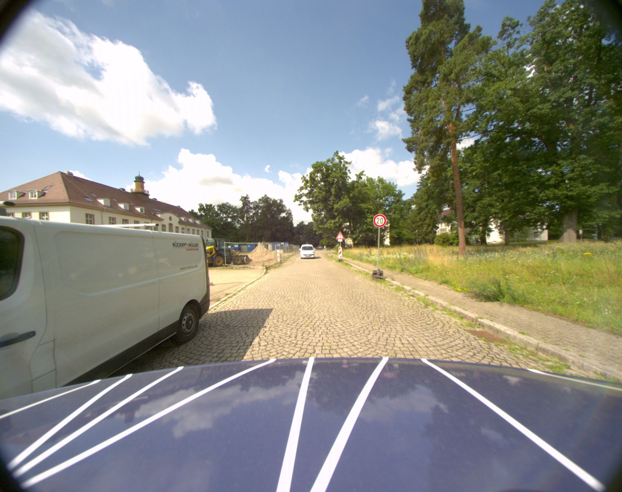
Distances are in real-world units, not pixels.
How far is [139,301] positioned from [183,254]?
4.00ft

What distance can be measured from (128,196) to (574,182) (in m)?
78.3

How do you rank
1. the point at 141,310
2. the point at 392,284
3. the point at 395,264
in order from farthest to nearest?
the point at 395,264 > the point at 392,284 > the point at 141,310

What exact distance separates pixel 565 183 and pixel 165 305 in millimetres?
33652

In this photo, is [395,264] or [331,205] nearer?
[395,264]

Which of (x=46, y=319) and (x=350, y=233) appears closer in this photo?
(x=46, y=319)

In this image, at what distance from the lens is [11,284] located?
1632mm

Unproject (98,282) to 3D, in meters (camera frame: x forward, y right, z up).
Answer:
(2.28, -2.24, -0.35)

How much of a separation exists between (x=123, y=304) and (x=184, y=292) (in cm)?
123

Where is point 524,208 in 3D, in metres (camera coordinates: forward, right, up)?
(24.07, 23.41, 4.39)

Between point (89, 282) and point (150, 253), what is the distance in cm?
93

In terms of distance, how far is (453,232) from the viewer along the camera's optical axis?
48517 millimetres

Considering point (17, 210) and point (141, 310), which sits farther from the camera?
point (17, 210)

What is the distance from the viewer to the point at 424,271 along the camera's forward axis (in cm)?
1007

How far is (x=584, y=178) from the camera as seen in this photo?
20.6 m

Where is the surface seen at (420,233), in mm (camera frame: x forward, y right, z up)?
(69096, 34370, 4628)

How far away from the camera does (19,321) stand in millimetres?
1641

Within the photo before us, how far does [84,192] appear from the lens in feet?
134

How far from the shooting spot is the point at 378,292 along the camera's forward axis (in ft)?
27.2

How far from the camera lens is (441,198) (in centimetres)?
2016

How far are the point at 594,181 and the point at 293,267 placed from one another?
30.7m

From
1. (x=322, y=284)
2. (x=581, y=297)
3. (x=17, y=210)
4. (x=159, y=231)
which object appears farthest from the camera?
(x=159, y=231)

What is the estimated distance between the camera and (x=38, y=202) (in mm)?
34469
